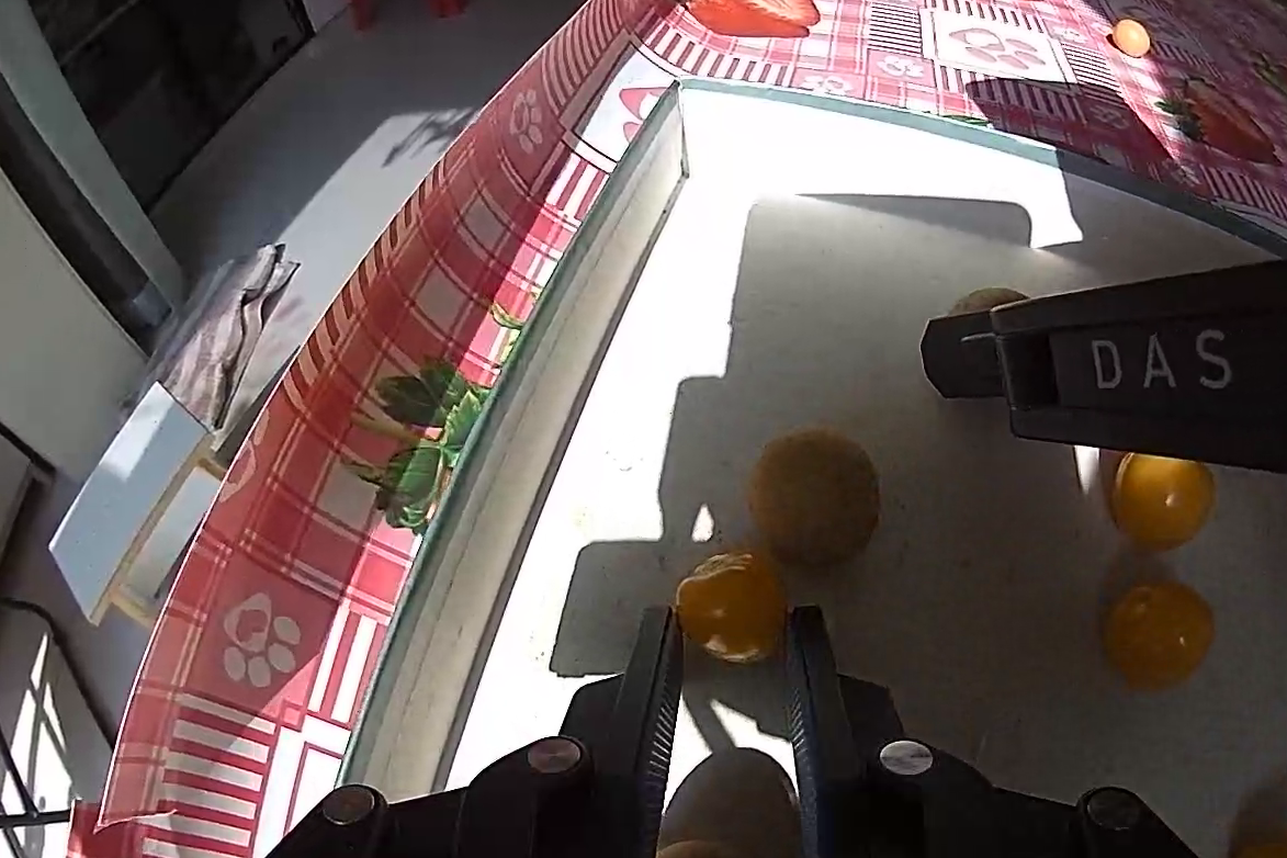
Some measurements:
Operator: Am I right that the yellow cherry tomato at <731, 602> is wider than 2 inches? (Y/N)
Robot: N
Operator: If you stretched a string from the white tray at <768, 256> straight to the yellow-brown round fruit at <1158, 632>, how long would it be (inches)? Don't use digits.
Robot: Five inches
